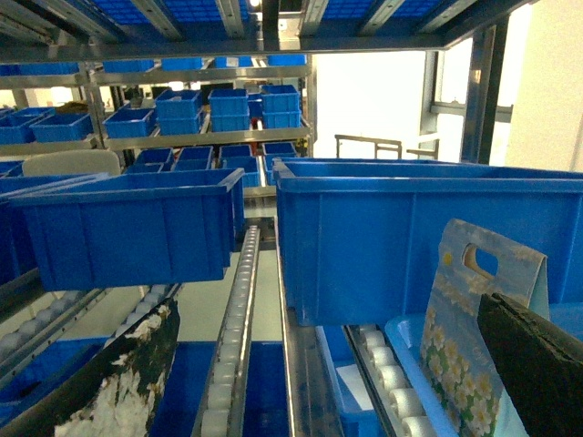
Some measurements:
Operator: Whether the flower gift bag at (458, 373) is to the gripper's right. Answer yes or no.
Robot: Yes.
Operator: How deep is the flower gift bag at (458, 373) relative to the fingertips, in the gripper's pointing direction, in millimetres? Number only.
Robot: 112
